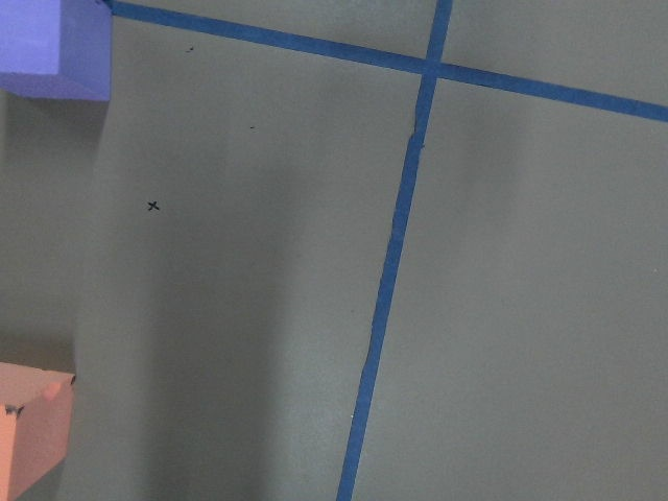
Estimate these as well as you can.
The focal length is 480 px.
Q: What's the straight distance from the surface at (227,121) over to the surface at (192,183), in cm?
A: ~4.7 centimetres
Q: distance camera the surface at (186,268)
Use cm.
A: ~32.7 centimetres
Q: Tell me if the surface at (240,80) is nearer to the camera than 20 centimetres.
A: no
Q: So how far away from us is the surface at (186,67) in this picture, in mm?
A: ~319 millimetres
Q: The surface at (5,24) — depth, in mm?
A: ~259 millimetres
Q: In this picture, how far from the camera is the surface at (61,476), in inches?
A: ~13.2 inches
